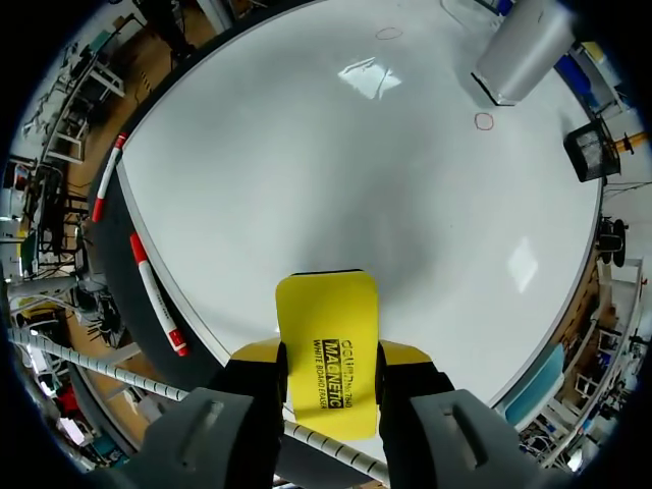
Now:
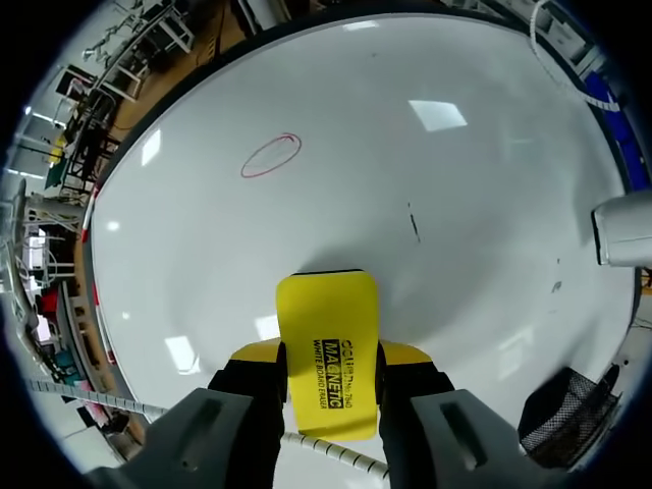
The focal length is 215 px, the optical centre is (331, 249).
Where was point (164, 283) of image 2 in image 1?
[335, 96]
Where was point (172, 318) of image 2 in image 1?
[358, 118]
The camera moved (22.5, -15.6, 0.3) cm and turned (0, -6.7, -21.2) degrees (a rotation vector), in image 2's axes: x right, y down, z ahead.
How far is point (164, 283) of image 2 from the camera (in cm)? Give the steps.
Match in image 1: (335, 96)
Lens distortion: too large to triangulate
Depth ≈ 15.2 cm
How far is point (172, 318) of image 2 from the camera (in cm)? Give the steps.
Match in image 1: (358, 118)
Lens distortion: too large to triangulate
Depth ≈ 15.0 cm
